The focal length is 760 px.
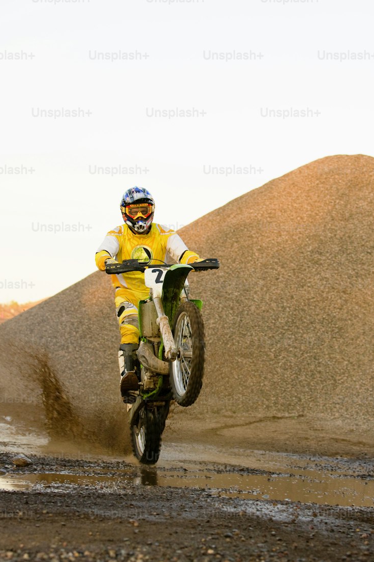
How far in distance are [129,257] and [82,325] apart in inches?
702

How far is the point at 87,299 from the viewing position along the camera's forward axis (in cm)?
3123

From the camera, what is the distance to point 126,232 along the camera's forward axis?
1150 cm

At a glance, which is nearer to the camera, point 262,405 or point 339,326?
point 262,405

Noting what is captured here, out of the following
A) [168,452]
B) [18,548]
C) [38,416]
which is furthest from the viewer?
[38,416]

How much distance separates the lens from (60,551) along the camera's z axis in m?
5.15

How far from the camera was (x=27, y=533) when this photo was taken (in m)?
5.60

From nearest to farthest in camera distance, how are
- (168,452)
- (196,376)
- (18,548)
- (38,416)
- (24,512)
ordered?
(18,548)
(24,512)
(196,376)
(168,452)
(38,416)

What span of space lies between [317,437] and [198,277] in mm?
11379

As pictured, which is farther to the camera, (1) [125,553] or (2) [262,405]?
(2) [262,405]

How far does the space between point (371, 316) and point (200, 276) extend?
6.76m

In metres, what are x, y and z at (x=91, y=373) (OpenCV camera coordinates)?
(-3.16, 3.06, 25.25)

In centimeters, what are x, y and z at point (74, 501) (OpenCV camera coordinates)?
(-109, 213, 733)

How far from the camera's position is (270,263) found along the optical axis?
30.6m

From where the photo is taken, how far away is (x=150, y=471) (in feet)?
36.2

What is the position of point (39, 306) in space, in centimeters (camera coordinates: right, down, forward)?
(-629, 110, 3258)

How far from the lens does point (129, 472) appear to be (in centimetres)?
1071

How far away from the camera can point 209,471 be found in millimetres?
11632

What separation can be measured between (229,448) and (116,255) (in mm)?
6978

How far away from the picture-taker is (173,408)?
2040 centimetres

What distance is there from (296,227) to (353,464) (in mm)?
19075

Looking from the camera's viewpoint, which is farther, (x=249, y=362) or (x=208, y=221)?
(x=208, y=221)

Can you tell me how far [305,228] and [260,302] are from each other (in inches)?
238
